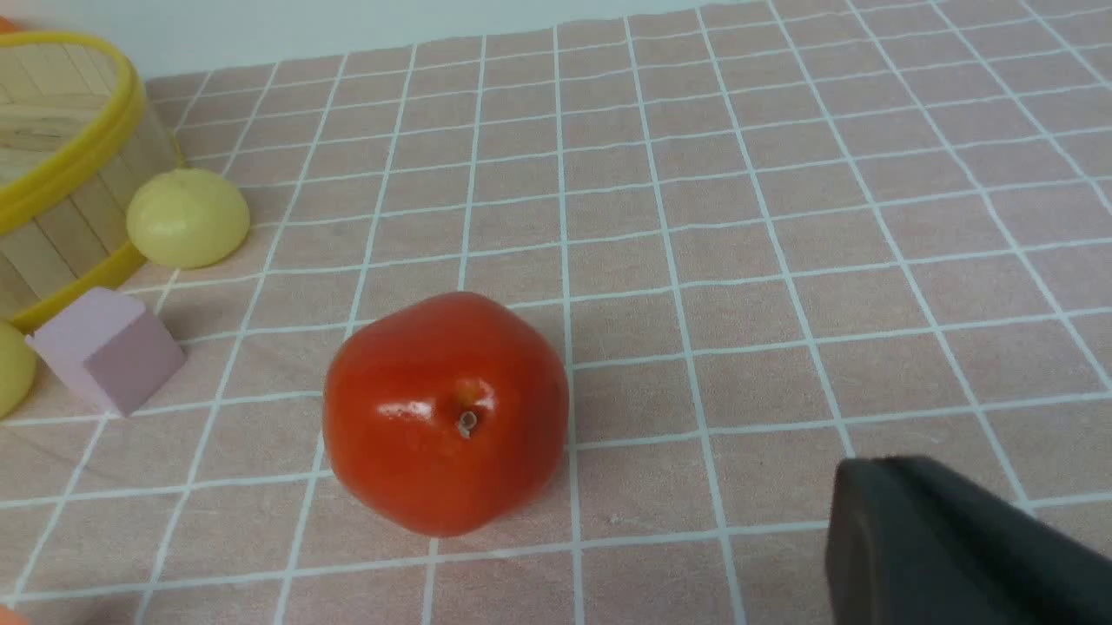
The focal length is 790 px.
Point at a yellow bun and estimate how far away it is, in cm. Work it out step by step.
Position in the image: (188, 217)
Edges: (188, 167), (188, 269)
Size in pixels = 269 - 167 = 102 px
Real size ≈ 4.9 cm
Depth = focal length × real size / size in pixels = 790 × 4.9 / 102 = 38.0 cm
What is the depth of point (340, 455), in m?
0.23
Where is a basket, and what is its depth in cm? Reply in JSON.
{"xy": [61, 226], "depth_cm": 35.4}
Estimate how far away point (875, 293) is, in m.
0.32
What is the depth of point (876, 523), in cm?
9.3
